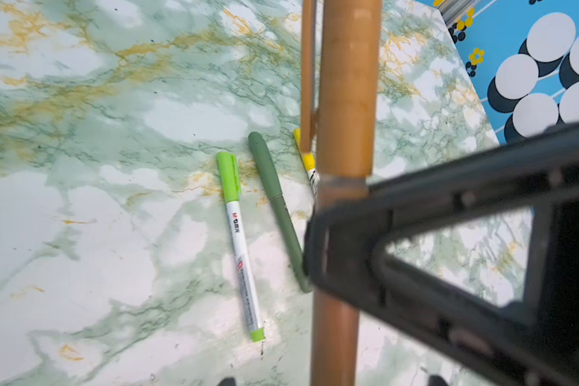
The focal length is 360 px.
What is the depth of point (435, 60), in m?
0.616
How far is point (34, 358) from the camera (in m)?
0.191
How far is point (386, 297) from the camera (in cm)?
7.2
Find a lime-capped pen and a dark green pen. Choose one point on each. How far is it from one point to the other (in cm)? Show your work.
Lime-capped pen: pixel (228, 161), depth: about 29.3 cm
Dark green pen: pixel (260, 151), depth: about 31.5 cm
Gap across the image: about 2.4 cm
Depth gap = 31.5 - 29.3 = 2.2 cm
Straight-line distance = sqrt(gap across the image^2 + depth gap^2) = sqrt(2.4^2 + 2.2^2) = 3.3 cm
